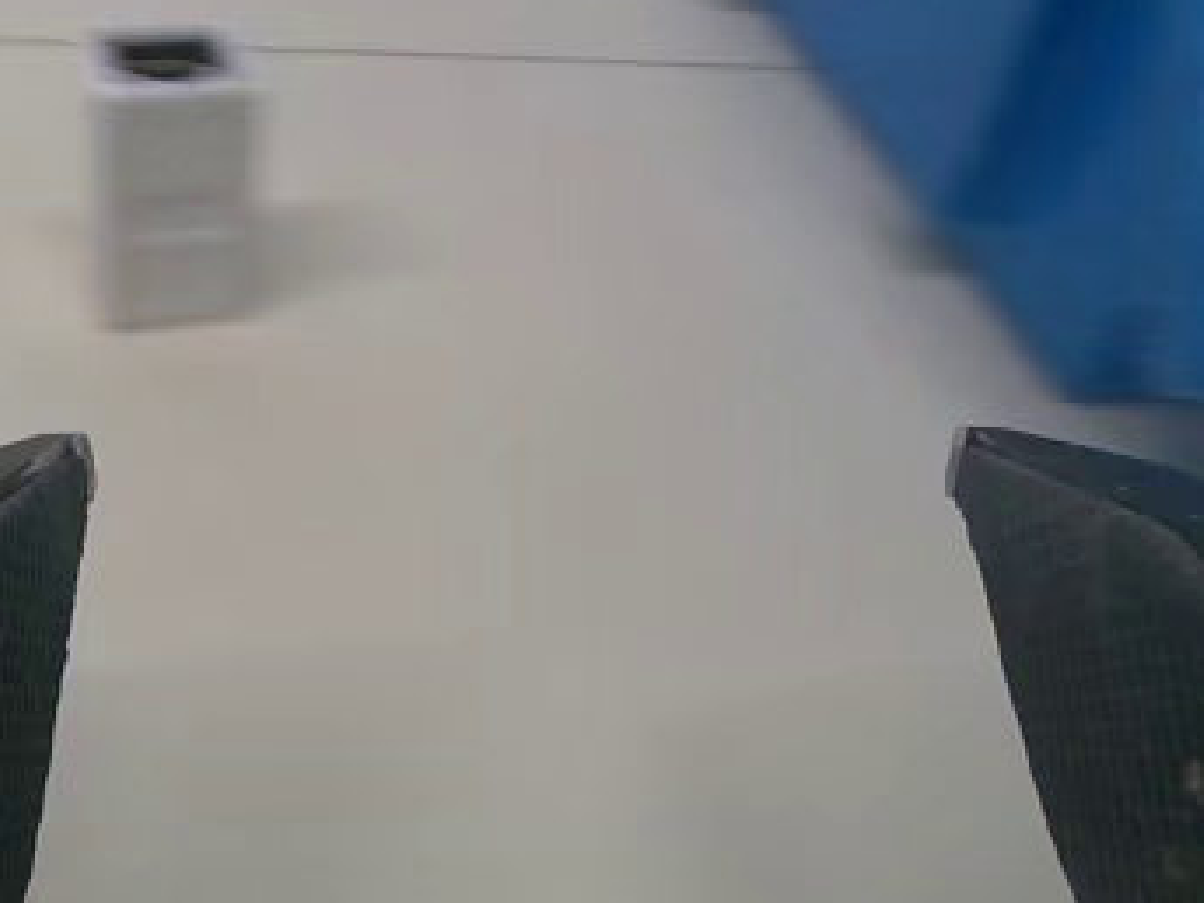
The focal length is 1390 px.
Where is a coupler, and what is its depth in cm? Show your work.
Position in the image: (169, 169)
Opposite edges: (173, 28), (182, 322)
Apparent size = sqrt((182 - 173)**2 + (322 - 28)**2) = 294 px
Physical size ~ 3.8 cm
Distance = focal length * physical size / apparent size = 1390 * 3.8 / 294 = 18.0 cm
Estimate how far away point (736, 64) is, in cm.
26.6
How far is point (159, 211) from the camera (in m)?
0.17
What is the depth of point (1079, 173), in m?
0.19
